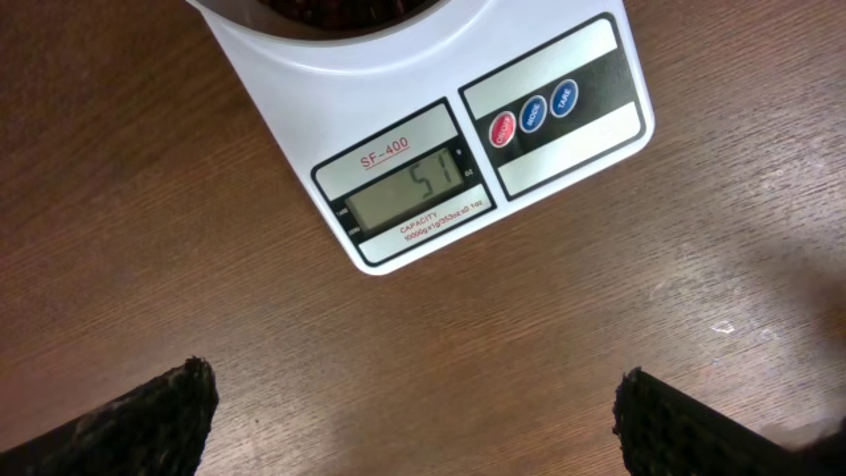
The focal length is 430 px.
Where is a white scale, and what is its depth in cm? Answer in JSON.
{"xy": [442, 117], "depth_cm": 18.5}
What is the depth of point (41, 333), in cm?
24.0
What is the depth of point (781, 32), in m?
0.192
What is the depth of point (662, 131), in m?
0.205
